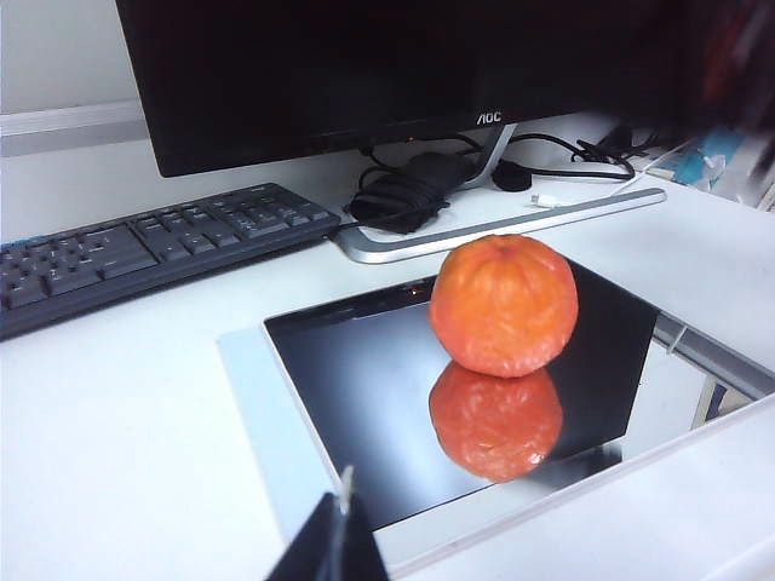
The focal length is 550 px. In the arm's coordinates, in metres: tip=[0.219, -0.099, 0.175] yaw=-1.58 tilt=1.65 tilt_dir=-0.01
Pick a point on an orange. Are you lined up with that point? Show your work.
Orange: pixel (504, 305)
Going straight down, the gripper lands: below the picture
Error right in the picture ≈ 0.055 m
Error up in the picture ≈ 0.166 m
Picture right, in the arm's axes = (cos(yaw), sin(yaw)) = (cos(-1.58), sin(-1.58)) = (-0.009, -1.000)
Picture up, in the arm's axes = (-sin(yaw), cos(yaw)) = (1.000, -0.009)
Move = error right × picture right + error up × picture up = 0.055 × (-0.009, -1.000) + 0.166 × (1.000, -0.009) = (0.166, -0.056) m
Goal = tip + move = (0.219, -0.099) + (0.166, -0.056) = (0.385, -0.155) m
Length of the move = √(0.166² + (-0.056)²) = 0.175 m
Lined up (within 0.02 m)? 0.175 ≥ 0.02, so no
